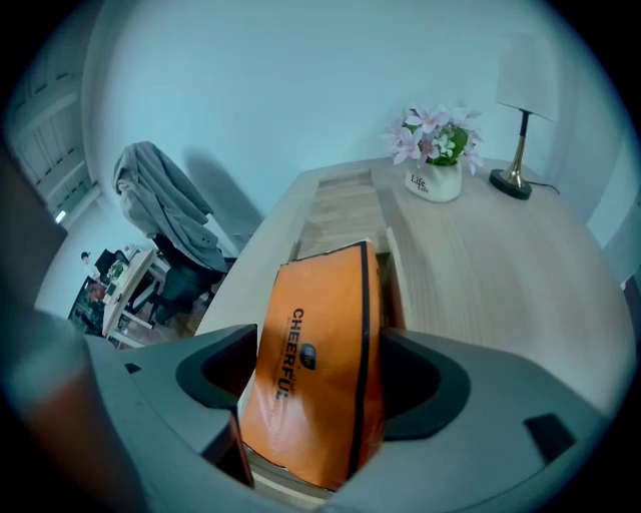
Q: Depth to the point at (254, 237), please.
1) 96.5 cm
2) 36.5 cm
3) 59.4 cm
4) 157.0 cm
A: 2)
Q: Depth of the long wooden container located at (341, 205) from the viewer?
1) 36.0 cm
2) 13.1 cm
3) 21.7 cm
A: 3)
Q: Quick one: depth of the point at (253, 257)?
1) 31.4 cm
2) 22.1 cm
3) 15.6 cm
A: 1)
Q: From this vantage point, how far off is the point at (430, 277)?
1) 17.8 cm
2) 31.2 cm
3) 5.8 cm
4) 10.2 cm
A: 1)
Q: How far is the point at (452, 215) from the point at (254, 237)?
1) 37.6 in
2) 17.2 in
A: 2)
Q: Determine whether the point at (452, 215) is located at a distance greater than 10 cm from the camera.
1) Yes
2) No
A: 1)
